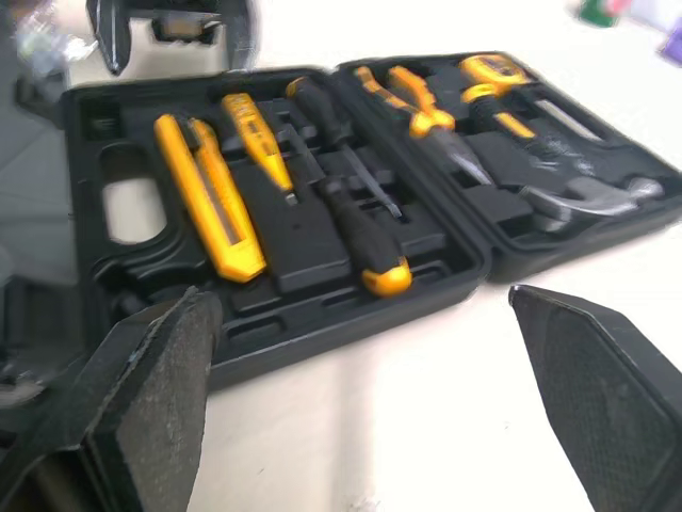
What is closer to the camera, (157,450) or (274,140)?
(157,450)

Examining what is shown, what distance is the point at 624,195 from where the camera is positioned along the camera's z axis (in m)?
0.266

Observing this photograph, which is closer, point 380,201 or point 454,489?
point 454,489

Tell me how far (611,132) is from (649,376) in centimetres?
33.4

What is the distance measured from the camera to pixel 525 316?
0.095 meters

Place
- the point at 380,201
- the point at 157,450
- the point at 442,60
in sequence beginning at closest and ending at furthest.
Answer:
the point at 157,450 < the point at 380,201 < the point at 442,60

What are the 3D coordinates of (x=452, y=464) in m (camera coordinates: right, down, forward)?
(0.045, 0.083, 0.164)

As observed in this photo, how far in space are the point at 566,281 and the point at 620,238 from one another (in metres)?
0.052

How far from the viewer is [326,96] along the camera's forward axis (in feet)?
1.008

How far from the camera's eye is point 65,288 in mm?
164

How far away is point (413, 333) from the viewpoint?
203 mm

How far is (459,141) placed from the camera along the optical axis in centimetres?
28.9

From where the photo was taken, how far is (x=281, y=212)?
0.738ft

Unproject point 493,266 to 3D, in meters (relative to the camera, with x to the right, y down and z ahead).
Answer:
(0.082, 0.004, 0.221)

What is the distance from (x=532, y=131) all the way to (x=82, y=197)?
0.979ft

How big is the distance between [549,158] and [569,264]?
0.081 meters

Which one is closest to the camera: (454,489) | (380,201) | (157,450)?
(157,450)

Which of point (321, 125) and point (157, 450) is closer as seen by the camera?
point (157, 450)

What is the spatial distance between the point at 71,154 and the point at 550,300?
0.245 metres

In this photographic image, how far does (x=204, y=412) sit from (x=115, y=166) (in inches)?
8.19

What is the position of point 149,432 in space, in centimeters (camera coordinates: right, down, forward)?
(-2.8, 2.6, 6.0)

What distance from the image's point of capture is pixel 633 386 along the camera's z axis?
0.061 meters

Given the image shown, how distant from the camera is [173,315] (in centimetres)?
7.6
